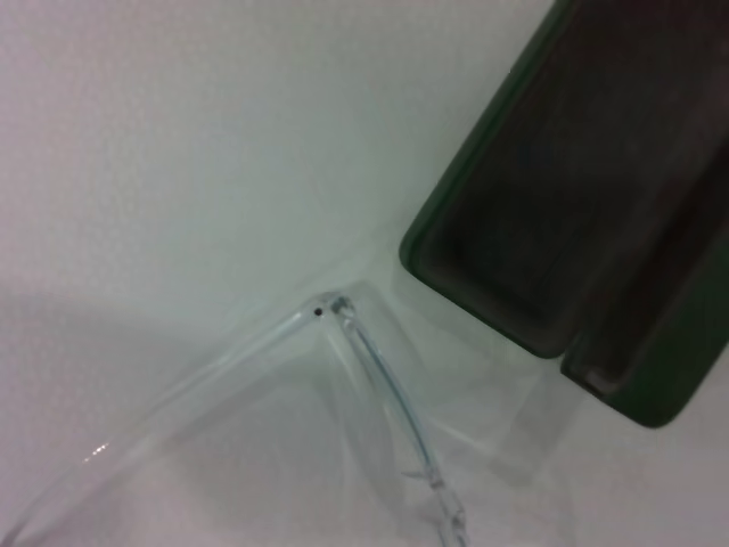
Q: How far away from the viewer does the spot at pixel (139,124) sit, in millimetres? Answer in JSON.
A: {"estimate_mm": 202}
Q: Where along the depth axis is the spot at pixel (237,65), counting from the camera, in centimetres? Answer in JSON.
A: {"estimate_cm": 20.5}
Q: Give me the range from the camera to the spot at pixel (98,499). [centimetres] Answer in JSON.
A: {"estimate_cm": 21.7}
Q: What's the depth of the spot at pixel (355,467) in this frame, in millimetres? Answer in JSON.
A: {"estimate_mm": 232}
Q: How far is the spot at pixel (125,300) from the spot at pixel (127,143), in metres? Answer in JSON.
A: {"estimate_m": 0.047}
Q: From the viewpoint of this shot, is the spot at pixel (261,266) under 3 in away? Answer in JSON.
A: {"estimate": false}
